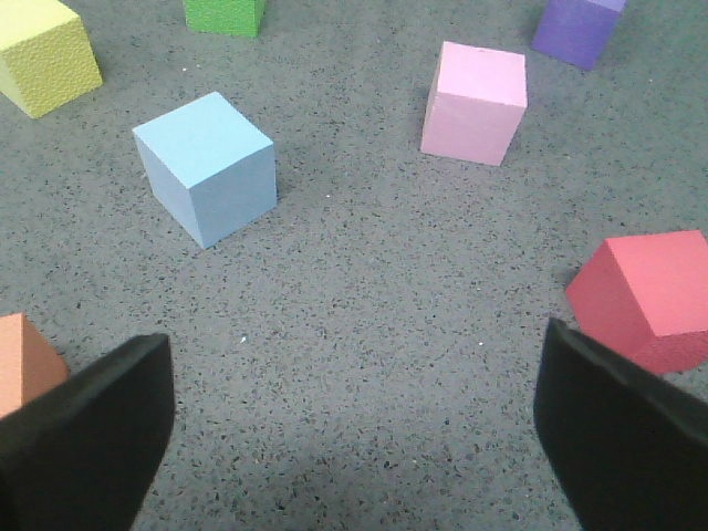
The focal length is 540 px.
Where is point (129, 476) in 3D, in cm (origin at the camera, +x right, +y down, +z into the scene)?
(-3.5, 3.7, 8.5)

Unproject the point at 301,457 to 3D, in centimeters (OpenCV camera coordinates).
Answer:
(-2.8, 11.2, 28.2)

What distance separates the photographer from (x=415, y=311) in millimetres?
338

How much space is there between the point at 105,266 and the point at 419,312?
197mm

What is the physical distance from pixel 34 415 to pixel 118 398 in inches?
0.55

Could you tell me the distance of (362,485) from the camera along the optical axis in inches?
10.90

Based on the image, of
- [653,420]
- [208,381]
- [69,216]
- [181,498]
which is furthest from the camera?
[69,216]

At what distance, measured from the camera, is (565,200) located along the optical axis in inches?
15.89

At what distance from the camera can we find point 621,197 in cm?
41.1

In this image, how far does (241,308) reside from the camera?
0.329 metres

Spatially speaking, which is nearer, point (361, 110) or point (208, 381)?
point (208, 381)

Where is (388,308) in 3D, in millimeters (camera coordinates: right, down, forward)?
(21, 42, 338)

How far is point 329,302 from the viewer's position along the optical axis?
33.6cm

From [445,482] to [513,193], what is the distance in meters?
0.214

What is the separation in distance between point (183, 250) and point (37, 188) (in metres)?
0.113

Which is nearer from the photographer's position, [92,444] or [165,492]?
[92,444]

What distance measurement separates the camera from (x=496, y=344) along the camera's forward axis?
12.98 inches

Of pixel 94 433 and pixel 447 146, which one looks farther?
pixel 447 146

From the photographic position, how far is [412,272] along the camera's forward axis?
0.355 meters

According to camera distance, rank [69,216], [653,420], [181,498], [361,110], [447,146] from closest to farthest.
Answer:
[653,420] < [181,498] < [69,216] < [447,146] < [361,110]

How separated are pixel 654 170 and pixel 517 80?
0.141 metres

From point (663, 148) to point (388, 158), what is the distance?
228 millimetres

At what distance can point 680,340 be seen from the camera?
0.928 ft
